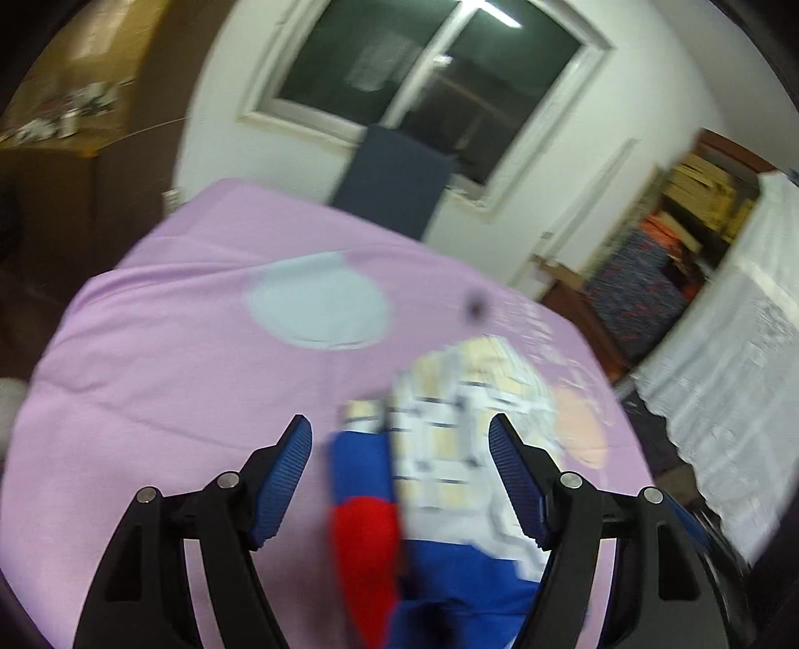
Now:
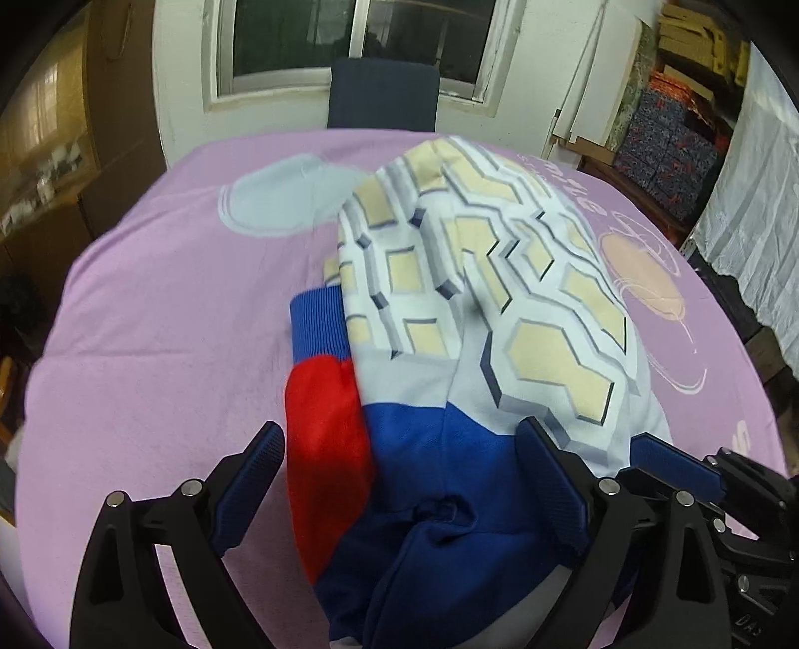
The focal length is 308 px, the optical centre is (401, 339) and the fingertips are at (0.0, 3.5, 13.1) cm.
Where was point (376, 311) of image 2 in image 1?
[421, 473]
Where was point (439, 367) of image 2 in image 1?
[461, 516]
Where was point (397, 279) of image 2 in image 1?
[436, 448]
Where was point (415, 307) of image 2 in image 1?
[447, 471]
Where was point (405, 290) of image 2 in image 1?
[441, 457]
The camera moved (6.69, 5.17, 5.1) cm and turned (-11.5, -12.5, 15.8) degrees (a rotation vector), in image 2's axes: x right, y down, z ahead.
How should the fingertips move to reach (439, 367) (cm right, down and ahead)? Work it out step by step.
Same point in image 1: (461, 516)
Lens distortion: too large to triangulate
Estimated depth ~ 11.5 cm
Right of the camera = (x - centre x) * depth / focal length = (439 - 401) * 11.5 / 308 = 1.4 cm
Down from the camera = (y - centre y) * depth / focal length = (367 - 339) * 11.5 / 308 = 1.0 cm
Offset = (right, down, depth) - fingertips = (1.4, 1.0, 11.5) - (0.0, 3.5, 13.1) = (1.4, -2.5, -1.6) cm
Between the fingers? no
